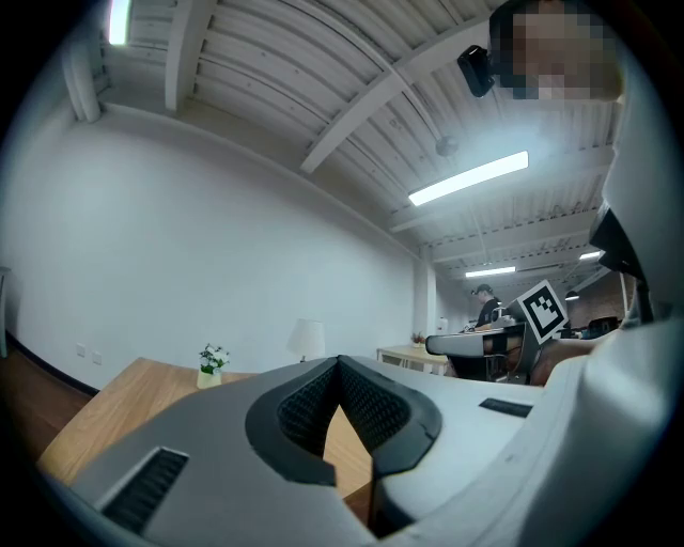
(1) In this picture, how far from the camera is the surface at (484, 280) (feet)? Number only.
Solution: 11.6
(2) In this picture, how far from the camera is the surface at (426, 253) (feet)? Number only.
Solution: 8.7
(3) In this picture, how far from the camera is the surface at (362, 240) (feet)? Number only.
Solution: 6.1
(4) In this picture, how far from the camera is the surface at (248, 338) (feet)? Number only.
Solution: 3.3
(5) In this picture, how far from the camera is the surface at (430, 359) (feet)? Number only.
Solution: 4.1
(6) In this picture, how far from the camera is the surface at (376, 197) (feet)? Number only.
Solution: 6.0
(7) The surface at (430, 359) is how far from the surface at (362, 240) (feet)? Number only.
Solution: 4.7
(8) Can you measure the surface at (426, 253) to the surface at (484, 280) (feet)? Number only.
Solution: 8.6
